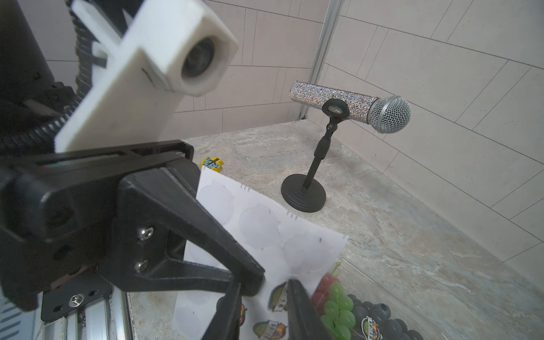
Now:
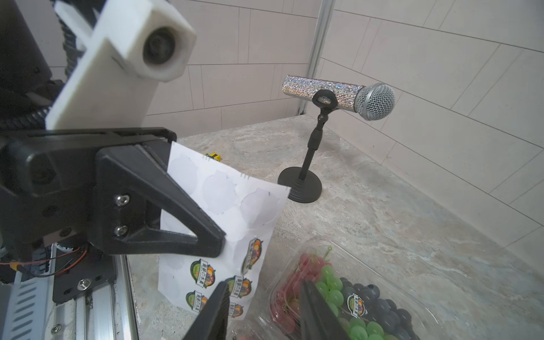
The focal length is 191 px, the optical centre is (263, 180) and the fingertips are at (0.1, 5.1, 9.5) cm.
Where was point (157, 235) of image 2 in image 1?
[181, 268]
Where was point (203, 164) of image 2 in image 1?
[241, 194]
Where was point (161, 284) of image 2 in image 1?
[176, 319]
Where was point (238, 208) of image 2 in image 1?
[281, 248]
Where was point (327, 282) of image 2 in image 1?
[336, 300]
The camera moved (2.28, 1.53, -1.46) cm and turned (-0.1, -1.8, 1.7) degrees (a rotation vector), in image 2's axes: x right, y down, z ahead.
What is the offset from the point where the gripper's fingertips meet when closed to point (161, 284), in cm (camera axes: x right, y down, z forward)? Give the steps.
In image 1: (176, 319)
Lens distortion: small
Corrected for the turn = (176, 319) rotated by (0.1, 1.8, -1.7) degrees = (187, 319)
Disparity in y = 319 - 284 = 35 px
Pixels from centre = 319 - 180 = 139 px
Depth = (focal length × move down - pixels from centre × move ahead) / disparity = (191 × 1.53 - 139 × (-1.46)) / 35 = (292.23 - (-202.94)) / 35 = 495.17 / 35 = 14.1 cm
Right of the camera ≈ -7.6 cm
Down from the camera ≈ 7.2 cm
From the fingertips = (right, down, depth) - fingertips = (-7.6, 7.2, 14.1) - (0.1, 5.1, 9.5) = (-7.7, 2.1, 4.6) cm
Between the fingers? no
